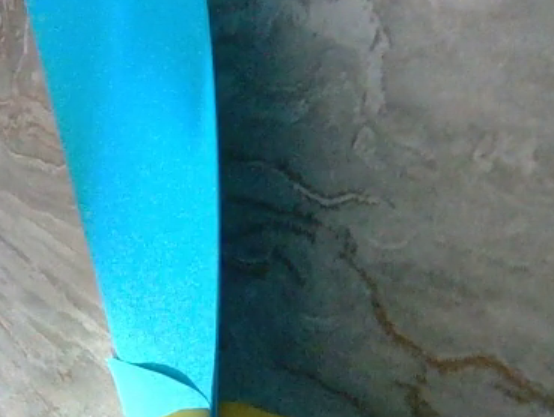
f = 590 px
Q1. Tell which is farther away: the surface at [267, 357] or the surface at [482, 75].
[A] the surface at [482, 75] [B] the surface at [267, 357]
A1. [B]

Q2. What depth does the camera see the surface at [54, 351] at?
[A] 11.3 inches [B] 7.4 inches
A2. [B]

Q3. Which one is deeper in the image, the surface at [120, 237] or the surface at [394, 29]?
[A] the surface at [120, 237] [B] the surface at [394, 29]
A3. [A]

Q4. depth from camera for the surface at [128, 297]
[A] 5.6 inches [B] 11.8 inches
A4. [A]

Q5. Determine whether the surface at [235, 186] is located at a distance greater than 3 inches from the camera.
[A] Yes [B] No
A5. [A]

